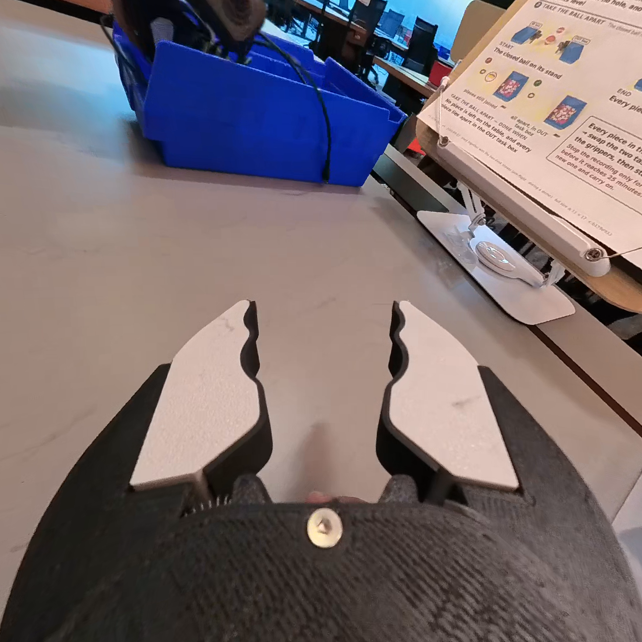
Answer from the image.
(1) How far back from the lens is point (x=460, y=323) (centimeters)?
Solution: 30.2 centimeters or so.
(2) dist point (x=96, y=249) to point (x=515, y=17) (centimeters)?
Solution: Roughly 46.5 centimeters.
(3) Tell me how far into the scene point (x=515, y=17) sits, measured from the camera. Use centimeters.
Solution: The depth is 31.2 centimeters.
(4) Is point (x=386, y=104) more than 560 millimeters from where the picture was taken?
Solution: nope
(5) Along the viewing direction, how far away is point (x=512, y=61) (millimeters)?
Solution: Roughly 308 millimeters.
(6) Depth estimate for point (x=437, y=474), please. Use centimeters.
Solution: Roughly 6.3 centimeters.
